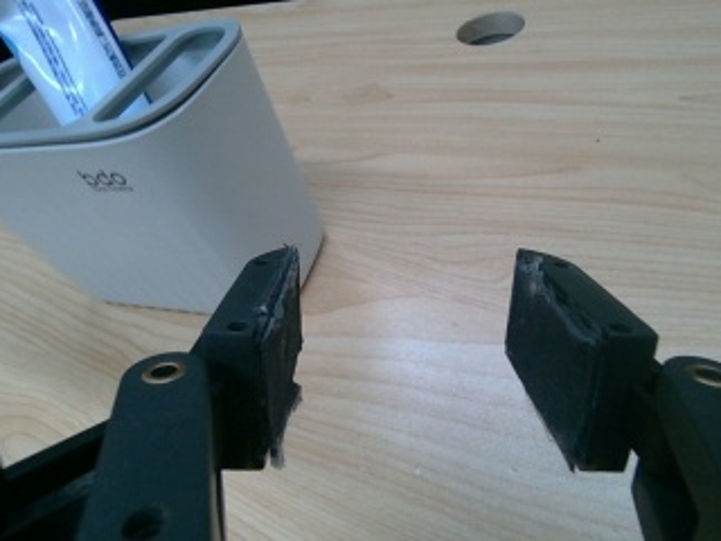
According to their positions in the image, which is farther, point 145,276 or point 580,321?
point 145,276

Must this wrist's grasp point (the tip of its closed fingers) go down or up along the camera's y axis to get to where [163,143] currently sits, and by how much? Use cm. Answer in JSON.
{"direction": "up", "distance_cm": 4.8}

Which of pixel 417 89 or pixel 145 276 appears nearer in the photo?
pixel 145 276

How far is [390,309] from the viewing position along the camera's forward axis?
22.2cm

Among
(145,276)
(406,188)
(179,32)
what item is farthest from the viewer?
(406,188)

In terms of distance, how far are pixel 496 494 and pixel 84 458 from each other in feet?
0.443

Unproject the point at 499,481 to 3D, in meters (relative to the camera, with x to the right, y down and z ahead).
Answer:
(0.047, 0.071, 0.164)

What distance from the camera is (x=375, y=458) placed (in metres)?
0.181

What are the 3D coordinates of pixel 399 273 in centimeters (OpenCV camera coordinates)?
(1.9, 0.2, 23.4)

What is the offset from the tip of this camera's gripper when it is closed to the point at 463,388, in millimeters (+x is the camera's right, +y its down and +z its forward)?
(29, 39, 76)

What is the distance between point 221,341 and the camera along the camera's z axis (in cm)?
7.3

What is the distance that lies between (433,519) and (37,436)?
0.627ft

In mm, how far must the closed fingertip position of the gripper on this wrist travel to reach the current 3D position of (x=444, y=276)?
117

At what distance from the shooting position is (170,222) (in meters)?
0.187

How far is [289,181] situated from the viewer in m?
0.220

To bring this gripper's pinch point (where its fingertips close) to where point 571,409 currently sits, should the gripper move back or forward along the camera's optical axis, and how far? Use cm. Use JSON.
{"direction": "back", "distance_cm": 3.4}

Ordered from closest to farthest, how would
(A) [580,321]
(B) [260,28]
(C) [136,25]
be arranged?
(A) [580,321] < (B) [260,28] < (C) [136,25]

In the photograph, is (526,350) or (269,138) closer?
(526,350)

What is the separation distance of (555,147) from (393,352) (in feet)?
0.475

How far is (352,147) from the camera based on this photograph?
311mm

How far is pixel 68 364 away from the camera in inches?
10.14

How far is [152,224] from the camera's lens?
192 mm

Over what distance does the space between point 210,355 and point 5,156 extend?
160 mm

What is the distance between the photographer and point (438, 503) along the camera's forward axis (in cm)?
16.5

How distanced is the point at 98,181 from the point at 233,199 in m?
0.048

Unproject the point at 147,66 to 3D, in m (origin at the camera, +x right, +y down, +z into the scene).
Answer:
(-0.080, -0.077, 0.184)

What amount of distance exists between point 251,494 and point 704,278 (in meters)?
0.194
